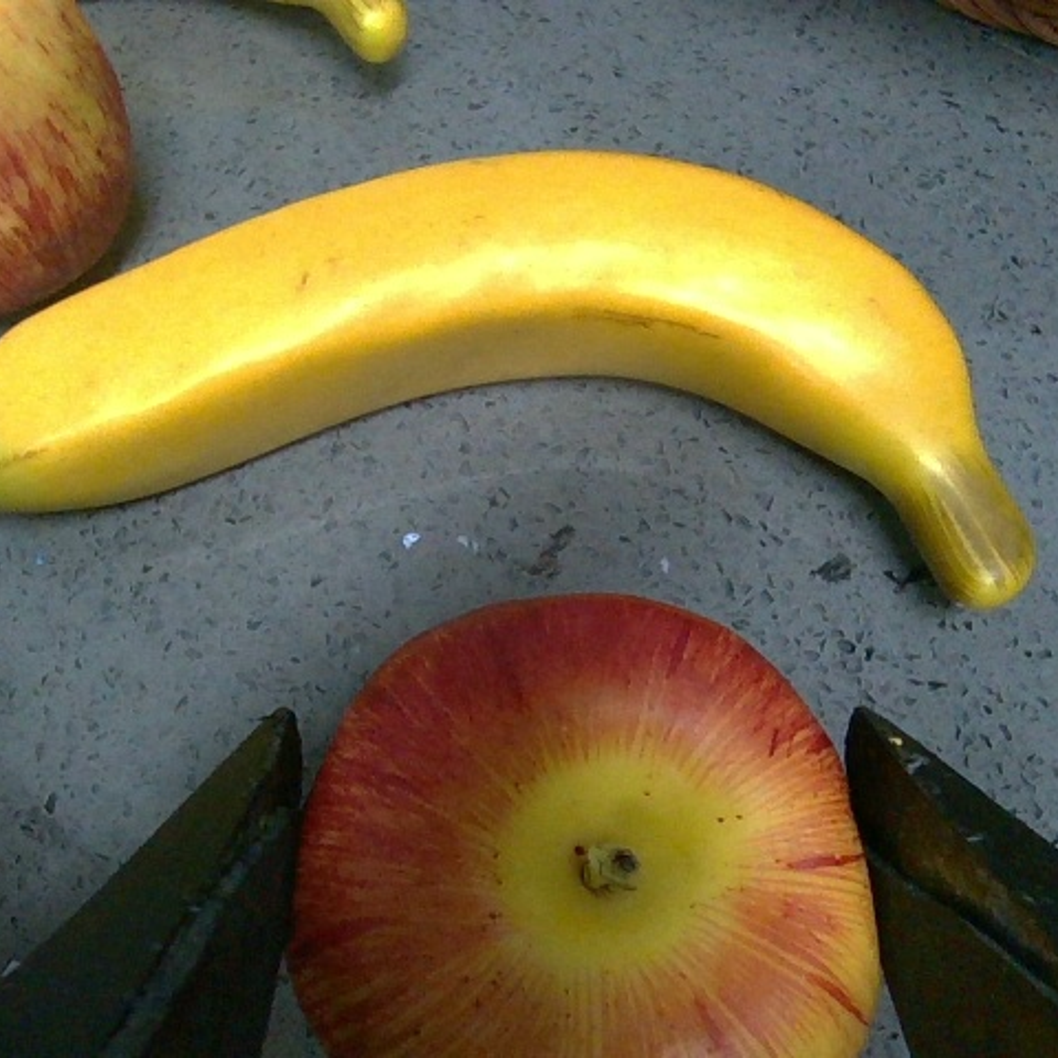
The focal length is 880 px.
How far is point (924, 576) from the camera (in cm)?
16.0
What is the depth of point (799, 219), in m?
0.151
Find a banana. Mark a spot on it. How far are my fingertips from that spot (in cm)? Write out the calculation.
Where the fingertips would meet: at (554, 727), depth ≈ 10.2 cm
Banana: at (349, 303), depth ≈ 14.8 cm
Ahead = object depth - fingertip depth = 14.8 - 10.2 = 4.6 cm
Right of the fingertips ≈ -3.0 cm
Down from the fingertips ≈ -6.2 cm
Distance = √(ahead² + right² + down²) = √(4.6² + (-3.0)² + (-6.2)²) = 8.3 cm
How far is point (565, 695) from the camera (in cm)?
9.0
